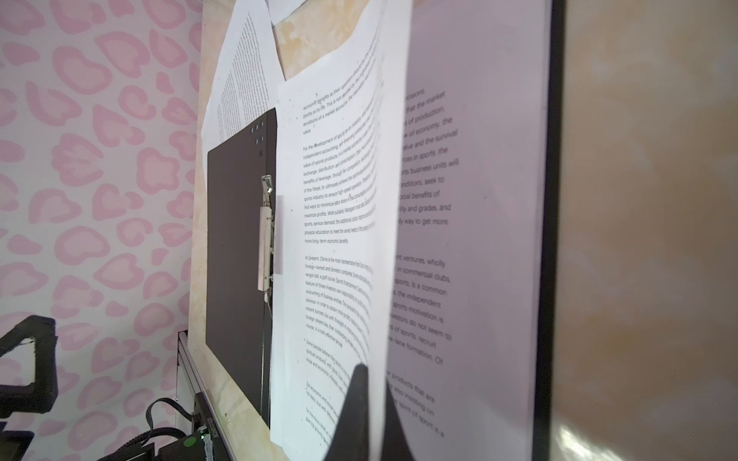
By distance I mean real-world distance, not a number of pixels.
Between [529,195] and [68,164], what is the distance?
0.72m

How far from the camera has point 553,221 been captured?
9.6cm

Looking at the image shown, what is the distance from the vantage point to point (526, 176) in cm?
10.2

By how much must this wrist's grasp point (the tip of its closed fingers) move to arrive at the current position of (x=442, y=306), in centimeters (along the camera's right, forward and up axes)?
(3.8, 3.2, 1.6)

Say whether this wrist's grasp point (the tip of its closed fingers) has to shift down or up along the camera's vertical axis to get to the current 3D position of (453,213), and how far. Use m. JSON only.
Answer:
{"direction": "up", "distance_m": 0.058}

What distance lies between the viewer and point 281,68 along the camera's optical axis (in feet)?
0.84

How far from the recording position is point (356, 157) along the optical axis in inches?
6.87

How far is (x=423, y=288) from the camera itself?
13.5 cm

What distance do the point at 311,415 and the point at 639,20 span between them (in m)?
0.27

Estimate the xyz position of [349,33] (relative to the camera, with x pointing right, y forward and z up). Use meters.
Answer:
(-0.013, 0.184, 0.132)

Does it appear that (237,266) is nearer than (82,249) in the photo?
Yes

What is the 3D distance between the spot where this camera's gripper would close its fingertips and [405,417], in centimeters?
7.0

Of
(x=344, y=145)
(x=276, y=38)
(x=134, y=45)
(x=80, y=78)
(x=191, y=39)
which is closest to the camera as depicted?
(x=344, y=145)

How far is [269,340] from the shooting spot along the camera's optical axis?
0.26 m

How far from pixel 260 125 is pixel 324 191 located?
0.486ft

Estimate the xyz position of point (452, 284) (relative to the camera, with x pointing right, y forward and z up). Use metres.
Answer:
(0.041, 0.123, -0.024)

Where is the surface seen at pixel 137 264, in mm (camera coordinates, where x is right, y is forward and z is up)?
(-493, 553, -67)

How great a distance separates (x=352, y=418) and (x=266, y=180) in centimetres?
24.5

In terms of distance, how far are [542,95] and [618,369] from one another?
0.09 m

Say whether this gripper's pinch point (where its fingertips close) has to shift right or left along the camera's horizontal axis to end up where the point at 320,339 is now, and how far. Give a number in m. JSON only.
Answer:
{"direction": "left", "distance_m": 0.035}

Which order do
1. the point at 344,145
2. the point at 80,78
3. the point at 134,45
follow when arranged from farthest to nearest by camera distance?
the point at 134,45 → the point at 80,78 → the point at 344,145

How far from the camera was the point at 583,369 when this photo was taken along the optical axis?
0.294 ft

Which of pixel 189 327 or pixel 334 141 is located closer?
pixel 334 141

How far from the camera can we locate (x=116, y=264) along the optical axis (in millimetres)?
531

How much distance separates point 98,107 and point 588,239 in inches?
29.02

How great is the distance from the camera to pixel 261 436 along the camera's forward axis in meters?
0.28

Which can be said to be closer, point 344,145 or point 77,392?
point 344,145
